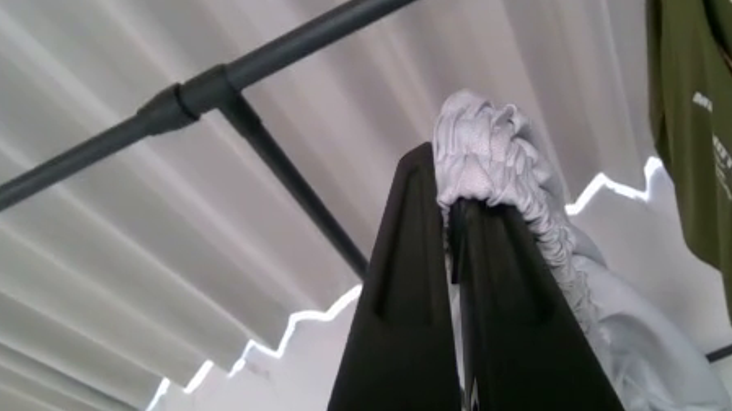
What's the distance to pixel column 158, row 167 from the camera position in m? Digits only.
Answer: 1.21
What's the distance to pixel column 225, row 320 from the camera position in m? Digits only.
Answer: 1.60
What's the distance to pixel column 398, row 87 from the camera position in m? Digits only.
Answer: 1.18
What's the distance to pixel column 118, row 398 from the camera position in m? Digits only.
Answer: 1.74
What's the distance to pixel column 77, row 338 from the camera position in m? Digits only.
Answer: 1.51
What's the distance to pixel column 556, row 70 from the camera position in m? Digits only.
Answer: 1.22
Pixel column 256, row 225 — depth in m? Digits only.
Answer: 1.39
